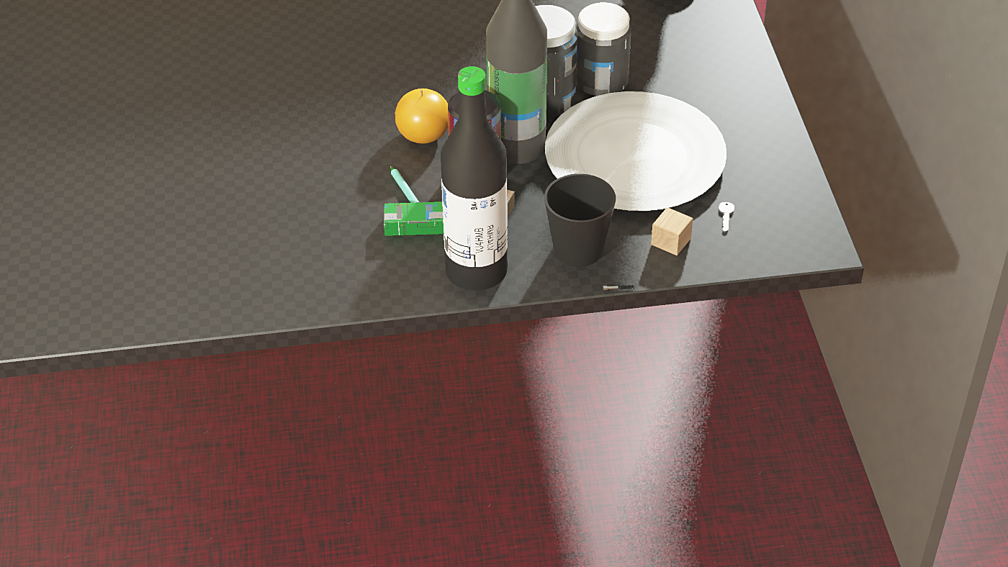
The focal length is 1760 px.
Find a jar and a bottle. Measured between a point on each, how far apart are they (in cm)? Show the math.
Jar: pixel (603, 49), depth ≈ 231.4 cm
Bottle: pixel (474, 192), depth ≈ 200.9 cm
Gap in the image plane ≈ 26.2 cm
Depth gap = 231.4 - 200.9 = 30.5 cm
Straight-line distance = sqrt(gap in the image plane^2 + depth gap^2) = sqrt(26.2^2 + 30.5^2) = 40.2 cm
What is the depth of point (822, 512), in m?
2.785
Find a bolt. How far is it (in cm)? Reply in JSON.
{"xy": [616, 287], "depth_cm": 211.7}
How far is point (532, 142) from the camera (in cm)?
226.5
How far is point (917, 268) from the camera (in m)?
2.485
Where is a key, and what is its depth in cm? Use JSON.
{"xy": [726, 211], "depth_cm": 221.3}
